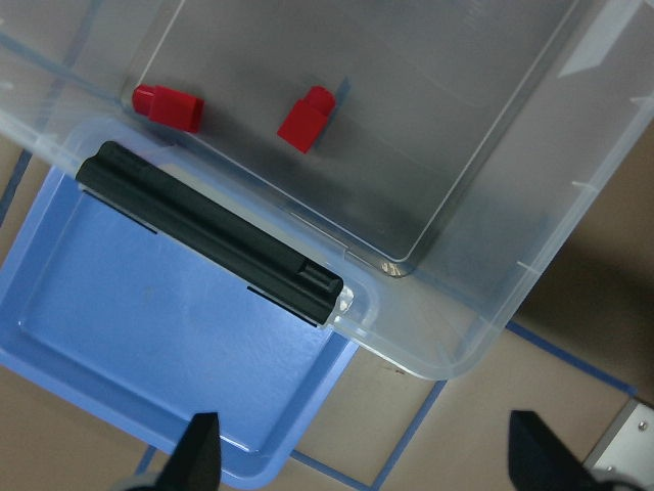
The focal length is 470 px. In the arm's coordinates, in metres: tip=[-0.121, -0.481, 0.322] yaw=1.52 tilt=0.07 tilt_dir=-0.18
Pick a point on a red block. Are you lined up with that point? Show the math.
Red block: at (308, 118)
Spot straight below the gripper: (350, 289)
Error right in the picture ≈ -0.033 m
Error up in the picture ≈ 0.123 m
Picture right, in the arm's axes = (cos(yaw), sin(yaw)) = (cos(1.52), sin(1.52)) = (0.051, 0.999)
Picture up, in the arm's axes = (-sin(yaw), cos(yaw)) = (-0.999, 0.051)
Move = error right * picture right + error up * picture up = -0.033 * (0.051, 0.999) + 0.123 * (-0.999, 0.051) = (-0.125, -0.027) m
Goal = tip + move = (-0.121, -0.481) + (-0.125, -0.027) = (-0.246, -0.508) m
Length of the move = sqrt((-0.125)^2 + (-0.027)^2) = 0.128 m
Lined up (within 0.02 m)? 0.128 >= 0.02, so no
